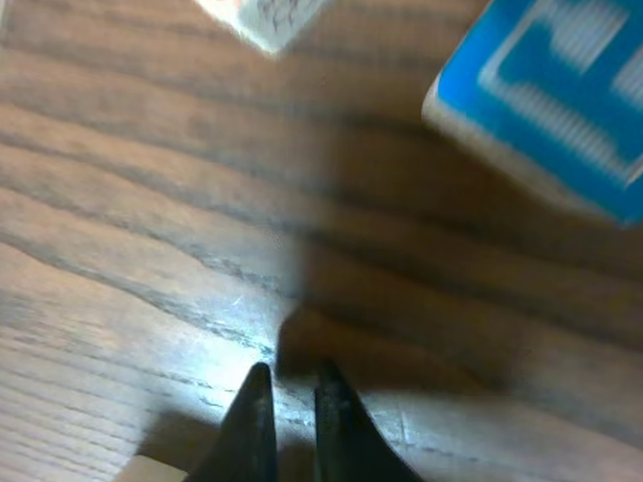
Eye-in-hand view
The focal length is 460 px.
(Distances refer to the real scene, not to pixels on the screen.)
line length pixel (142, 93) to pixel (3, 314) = 0.07m
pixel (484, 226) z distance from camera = 0.09m
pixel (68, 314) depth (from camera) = 0.11m
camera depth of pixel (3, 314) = 0.11m
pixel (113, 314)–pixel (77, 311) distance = 0.01m
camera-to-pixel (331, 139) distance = 0.09m
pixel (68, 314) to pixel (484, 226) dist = 0.10m
